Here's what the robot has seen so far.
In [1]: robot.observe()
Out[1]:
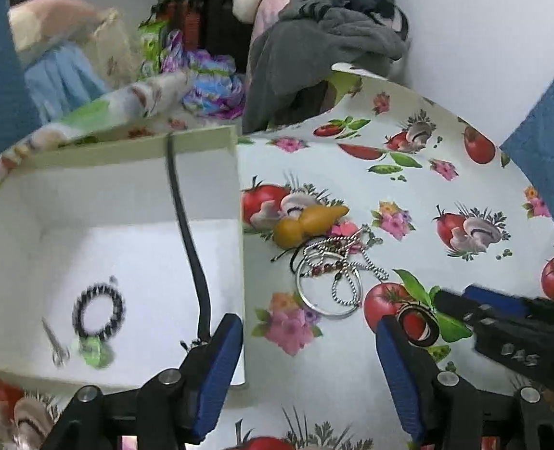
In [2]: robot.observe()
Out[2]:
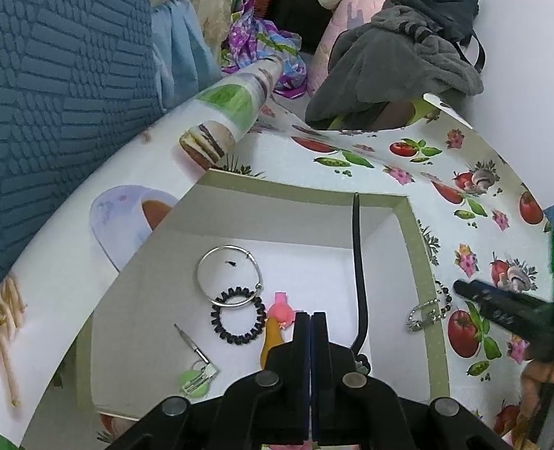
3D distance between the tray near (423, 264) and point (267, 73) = 40.8 cm.
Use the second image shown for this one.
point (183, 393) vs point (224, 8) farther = Point (224, 8).
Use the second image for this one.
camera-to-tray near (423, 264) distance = 21.9 cm.
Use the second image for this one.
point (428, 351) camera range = 19.1 cm.
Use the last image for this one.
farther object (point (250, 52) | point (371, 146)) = Point (250, 52).
